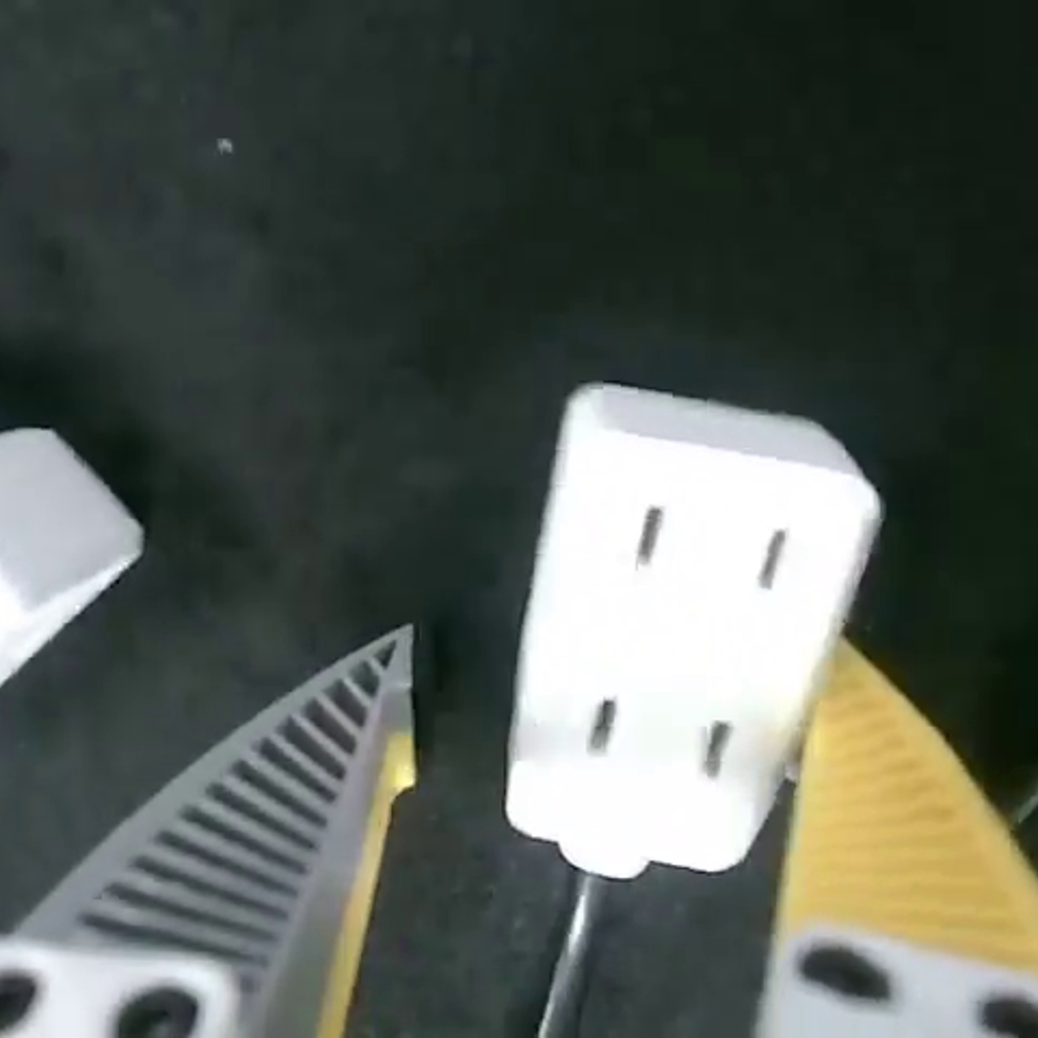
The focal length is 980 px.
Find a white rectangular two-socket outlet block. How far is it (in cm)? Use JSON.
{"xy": [708, 528], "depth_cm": 9.2}
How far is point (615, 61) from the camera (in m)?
0.11
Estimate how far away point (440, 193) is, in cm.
11.4
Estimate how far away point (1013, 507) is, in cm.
11.5
